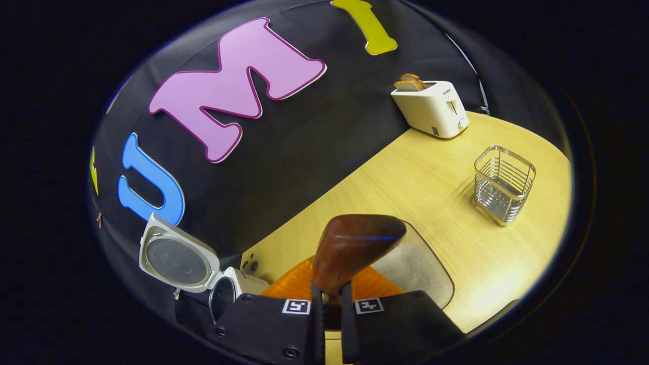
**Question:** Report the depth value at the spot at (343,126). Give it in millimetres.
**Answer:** 418

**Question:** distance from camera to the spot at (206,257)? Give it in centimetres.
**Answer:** 27.8

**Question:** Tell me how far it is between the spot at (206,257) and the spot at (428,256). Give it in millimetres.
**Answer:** 474

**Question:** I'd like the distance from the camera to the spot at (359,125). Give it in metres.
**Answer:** 0.434

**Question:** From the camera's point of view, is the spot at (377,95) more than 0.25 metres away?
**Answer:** Yes.

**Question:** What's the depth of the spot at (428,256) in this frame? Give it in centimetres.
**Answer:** 21.4

